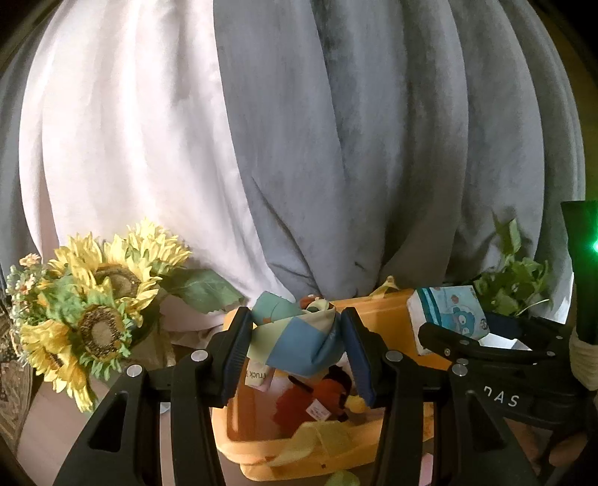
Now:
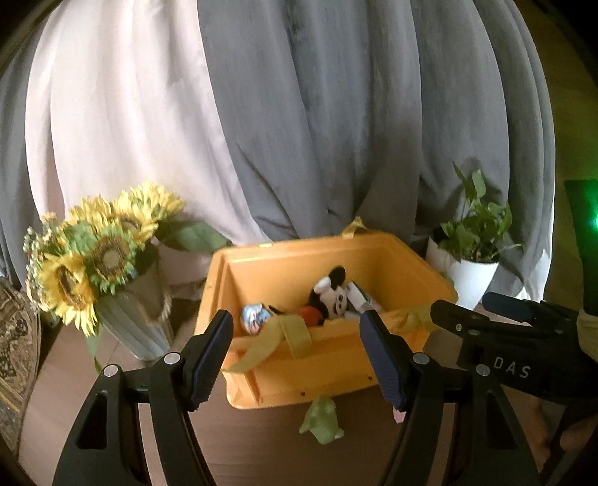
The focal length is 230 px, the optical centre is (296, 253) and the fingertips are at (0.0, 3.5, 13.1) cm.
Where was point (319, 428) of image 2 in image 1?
out of view
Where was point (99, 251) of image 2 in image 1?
[86, 323]
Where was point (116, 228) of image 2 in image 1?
[106, 294]
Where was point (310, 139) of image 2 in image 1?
[343, 182]
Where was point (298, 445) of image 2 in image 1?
out of view
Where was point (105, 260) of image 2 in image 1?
[94, 333]
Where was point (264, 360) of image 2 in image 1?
[294, 460]
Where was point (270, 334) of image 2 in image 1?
[303, 438]
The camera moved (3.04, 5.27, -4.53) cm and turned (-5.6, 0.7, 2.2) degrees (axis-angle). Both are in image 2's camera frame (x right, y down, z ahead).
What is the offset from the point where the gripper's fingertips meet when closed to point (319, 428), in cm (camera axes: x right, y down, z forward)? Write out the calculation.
In image 1: out of view, so can't triangulate
Depth by eye ≈ 19.4 cm
Right of the camera ≈ 2.6 cm
Down from the camera ≈ 18.9 cm
Offset = (right, down, depth) - fingertips = (2.6, 18.9, 19.4) - (0.0, 3.5, 13.1) = (2.6, 15.4, 6.3) cm
Between the fingers? no
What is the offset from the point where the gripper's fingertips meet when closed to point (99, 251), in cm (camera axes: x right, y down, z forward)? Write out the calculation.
In image 1: (86, 323)
Lens distortion: too large to triangulate
Depth by eye ≈ 17.0 cm
Right of the camera ≈ -20.0 cm
Down from the camera ≈ -0.2 cm
Offset = (right, down, depth) - fingertips = (-20.0, -0.2, 17.0) - (0.0, 3.5, 13.1) = (-20.0, -3.7, 3.9) cm
Between the fingers? no
